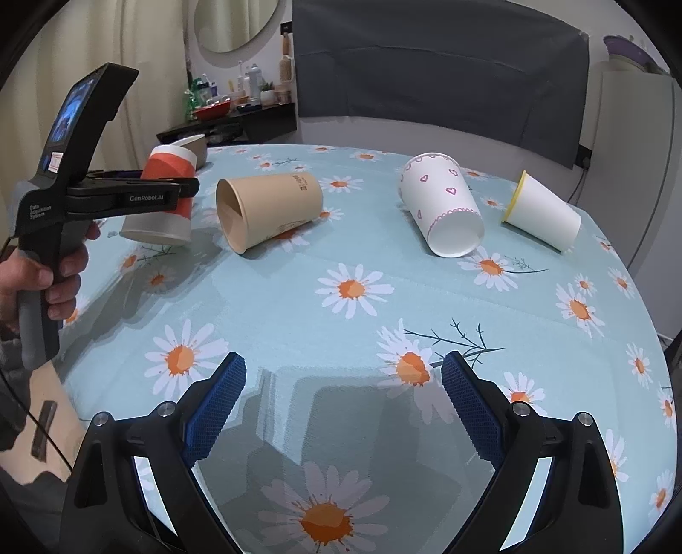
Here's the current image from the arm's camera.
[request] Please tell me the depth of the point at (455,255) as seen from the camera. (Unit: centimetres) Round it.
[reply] Approximately 22cm.
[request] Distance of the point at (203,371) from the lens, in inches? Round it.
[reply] Approximately 6in.
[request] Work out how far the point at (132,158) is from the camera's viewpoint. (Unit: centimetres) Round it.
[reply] Approximately 84cm.
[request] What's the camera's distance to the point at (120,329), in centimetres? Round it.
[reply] Approximately 16cm.
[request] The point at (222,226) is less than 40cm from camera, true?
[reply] Yes.
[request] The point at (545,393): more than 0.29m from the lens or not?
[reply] No.
